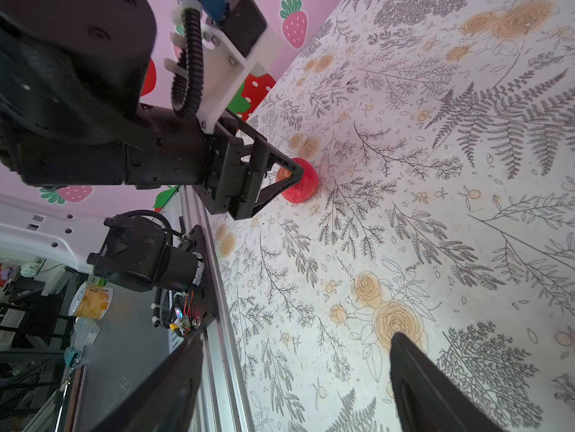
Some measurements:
pixel <53, 151> observed depth (millimeters): 134
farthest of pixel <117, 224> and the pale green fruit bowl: No pale green fruit bowl in this image.
yellow-and-white cup (x, y): <91, 301>
